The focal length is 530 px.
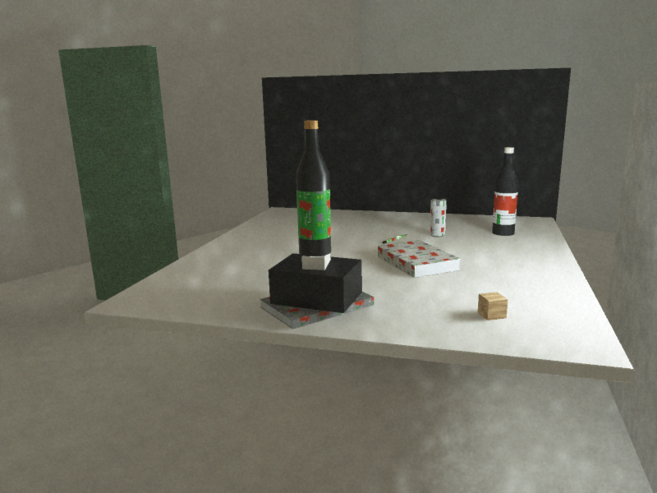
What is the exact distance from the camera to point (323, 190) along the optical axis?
1185 mm

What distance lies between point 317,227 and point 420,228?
0.88 metres

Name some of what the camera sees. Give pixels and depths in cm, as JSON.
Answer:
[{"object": "box", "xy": [316, 284], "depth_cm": 120.0}, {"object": "bottle", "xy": [505, 197], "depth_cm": 182.9}, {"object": "book", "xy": [419, 258], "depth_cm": 152.5}]

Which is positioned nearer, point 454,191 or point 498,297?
point 498,297

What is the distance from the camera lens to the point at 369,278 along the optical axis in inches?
57.98

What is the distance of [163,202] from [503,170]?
173.7 cm

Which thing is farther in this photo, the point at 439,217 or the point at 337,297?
the point at 439,217

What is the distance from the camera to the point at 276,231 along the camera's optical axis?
2.00 metres

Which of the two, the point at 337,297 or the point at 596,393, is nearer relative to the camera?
the point at 337,297

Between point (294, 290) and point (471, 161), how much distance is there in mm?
1202

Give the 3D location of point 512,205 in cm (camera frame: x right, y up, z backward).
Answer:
(63.5, 14.3, -183.7)

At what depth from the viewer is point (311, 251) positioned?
3.993 feet

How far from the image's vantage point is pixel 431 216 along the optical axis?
1.86 meters

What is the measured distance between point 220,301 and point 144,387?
1.01m

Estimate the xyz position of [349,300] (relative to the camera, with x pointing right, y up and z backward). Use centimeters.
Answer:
(4.8, -12.4, -122.6)

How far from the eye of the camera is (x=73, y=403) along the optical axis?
6.662 ft

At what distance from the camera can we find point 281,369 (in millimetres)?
2247

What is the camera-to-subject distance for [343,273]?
1.20m
